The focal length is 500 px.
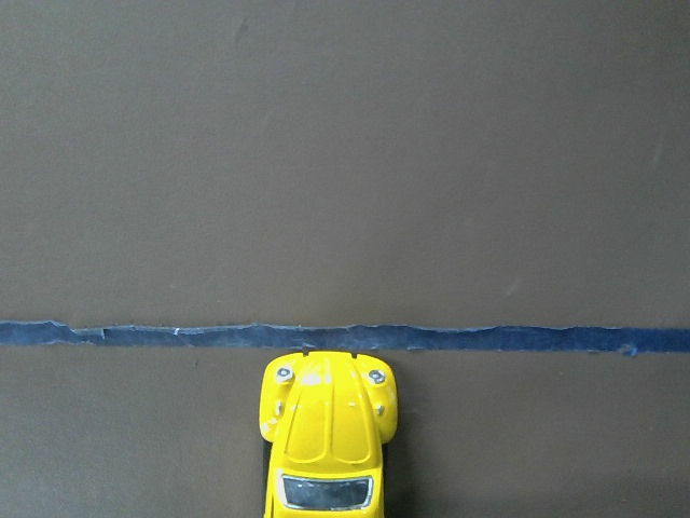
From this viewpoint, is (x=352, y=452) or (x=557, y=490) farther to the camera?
(x=557, y=490)

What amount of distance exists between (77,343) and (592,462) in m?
0.20

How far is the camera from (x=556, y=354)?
0.622 ft

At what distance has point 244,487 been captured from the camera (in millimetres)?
191

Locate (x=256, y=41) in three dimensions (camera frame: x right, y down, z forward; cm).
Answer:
(-3.0, -7.4, 16.8)

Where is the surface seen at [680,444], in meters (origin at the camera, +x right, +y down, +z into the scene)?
(0.133, 0.072, 0.197)

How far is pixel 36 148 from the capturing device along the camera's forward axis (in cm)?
16.9

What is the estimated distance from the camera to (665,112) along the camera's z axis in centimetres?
17.9

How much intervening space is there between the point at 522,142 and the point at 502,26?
0.04 metres

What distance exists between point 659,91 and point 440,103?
0.259 feet

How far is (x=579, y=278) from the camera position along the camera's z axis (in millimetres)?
186

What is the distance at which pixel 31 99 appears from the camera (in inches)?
6.57

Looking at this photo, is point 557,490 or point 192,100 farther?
point 557,490

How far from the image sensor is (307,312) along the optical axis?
7.17 inches

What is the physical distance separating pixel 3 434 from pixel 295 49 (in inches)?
6.84

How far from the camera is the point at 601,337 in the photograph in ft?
0.62

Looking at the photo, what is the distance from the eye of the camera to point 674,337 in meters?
0.19

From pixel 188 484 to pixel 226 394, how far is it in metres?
0.04

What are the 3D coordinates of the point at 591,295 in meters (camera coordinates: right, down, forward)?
(0.091, 0.012, 0.187)

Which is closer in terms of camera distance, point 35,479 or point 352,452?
point 352,452

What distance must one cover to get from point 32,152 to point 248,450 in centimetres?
13.0
